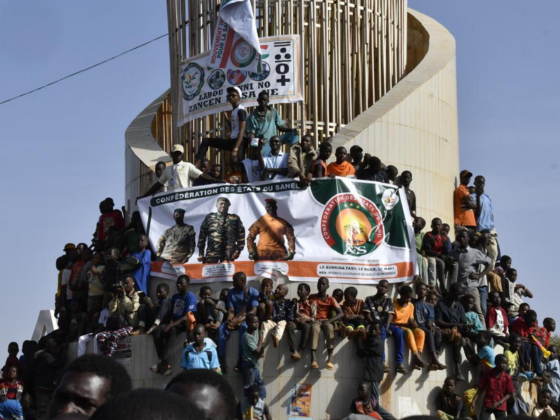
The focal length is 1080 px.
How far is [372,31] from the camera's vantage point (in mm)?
17443

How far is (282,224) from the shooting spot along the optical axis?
1472 cm

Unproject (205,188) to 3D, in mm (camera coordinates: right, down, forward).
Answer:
(-1039, -298, 14996)

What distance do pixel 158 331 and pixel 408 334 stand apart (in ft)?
10.6

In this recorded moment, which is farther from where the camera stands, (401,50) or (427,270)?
(401,50)

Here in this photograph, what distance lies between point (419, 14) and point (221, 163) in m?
5.30

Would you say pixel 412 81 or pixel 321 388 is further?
pixel 412 81

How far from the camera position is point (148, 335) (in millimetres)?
14267

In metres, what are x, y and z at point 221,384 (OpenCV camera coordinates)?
(-0.22, 0.65, 4.01)

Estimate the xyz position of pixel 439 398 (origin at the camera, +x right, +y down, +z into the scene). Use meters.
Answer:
(2.07, 2.45, 14.05)

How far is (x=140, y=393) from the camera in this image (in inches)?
112

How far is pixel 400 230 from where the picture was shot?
48.6 ft

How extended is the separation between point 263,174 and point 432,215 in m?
2.98

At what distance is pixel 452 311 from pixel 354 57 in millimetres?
4864

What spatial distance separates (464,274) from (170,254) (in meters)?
4.13

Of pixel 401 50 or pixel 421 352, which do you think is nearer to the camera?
pixel 421 352

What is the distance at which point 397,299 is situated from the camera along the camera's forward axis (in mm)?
14248

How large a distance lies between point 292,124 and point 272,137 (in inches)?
51.4

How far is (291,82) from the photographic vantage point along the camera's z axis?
53.0 ft

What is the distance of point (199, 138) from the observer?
17.0 meters

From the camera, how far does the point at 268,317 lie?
13804 mm
